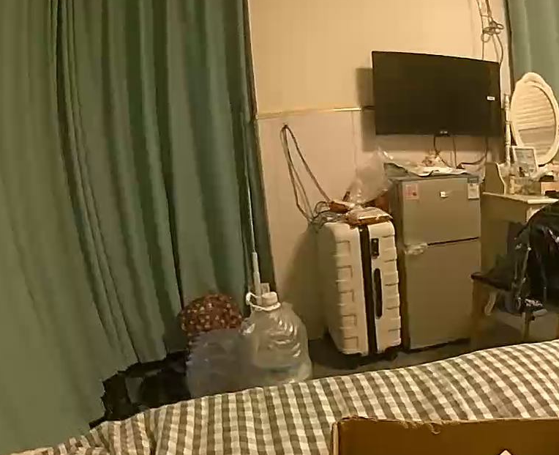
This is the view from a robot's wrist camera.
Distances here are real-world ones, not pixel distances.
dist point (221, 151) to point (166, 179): 0.30 m
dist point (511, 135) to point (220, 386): 1.96 m
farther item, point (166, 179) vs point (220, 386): point (166, 179)
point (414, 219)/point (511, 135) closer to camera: point (414, 219)
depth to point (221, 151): 2.23 m
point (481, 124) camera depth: 2.23 m
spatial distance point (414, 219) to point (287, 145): 0.72 m
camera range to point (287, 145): 2.19 m
